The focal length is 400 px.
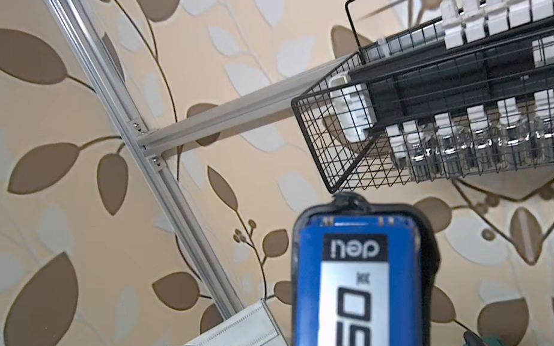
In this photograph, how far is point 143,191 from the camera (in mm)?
795

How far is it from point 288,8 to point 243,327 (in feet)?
1.184

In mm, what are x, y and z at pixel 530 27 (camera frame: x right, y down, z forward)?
(160, -86, 246)

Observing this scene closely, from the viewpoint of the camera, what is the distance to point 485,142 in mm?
284

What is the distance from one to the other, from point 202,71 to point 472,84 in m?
0.456

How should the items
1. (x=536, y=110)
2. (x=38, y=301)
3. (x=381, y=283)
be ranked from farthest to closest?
1. (x=38, y=301)
2. (x=536, y=110)
3. (x=381, y=283)

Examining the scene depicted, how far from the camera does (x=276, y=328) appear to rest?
1.171 ft

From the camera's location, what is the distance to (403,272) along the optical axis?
7.1 cm

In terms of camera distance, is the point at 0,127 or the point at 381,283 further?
the point at 0,127

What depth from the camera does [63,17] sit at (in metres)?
0.747

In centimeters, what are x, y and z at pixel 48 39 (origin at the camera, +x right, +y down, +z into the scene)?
(-34.5, -18.5, 73.5)

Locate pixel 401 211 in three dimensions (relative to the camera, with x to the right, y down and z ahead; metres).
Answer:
(0.024, 0.007, 0.076)

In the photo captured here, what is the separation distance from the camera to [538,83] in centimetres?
25.5

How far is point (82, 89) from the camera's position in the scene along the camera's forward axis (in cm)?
75.6

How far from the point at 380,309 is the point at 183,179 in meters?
0.742

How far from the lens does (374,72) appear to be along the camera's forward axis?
32.1cm

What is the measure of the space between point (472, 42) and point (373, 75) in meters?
0.078

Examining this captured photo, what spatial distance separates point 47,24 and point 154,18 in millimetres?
184

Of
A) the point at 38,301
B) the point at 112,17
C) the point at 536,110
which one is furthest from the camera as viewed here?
the point at 112,17

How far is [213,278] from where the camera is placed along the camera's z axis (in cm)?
82.9

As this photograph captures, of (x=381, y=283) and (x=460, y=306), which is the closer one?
(x=381, y=283)

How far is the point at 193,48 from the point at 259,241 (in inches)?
12.00

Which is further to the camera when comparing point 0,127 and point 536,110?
point 0,127
